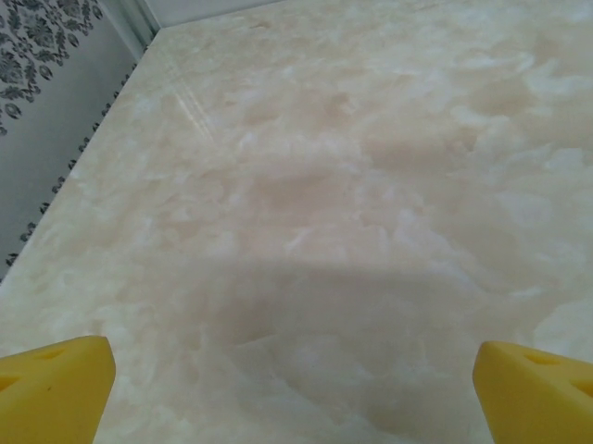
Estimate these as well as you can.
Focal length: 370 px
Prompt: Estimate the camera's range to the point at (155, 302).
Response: 0.222m.

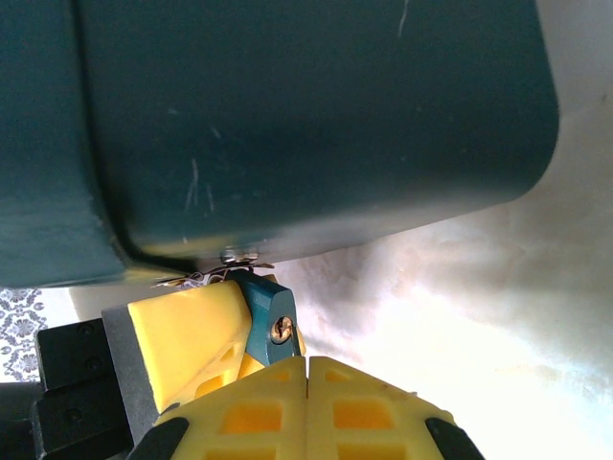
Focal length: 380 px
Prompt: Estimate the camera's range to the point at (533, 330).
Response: 0.094m.

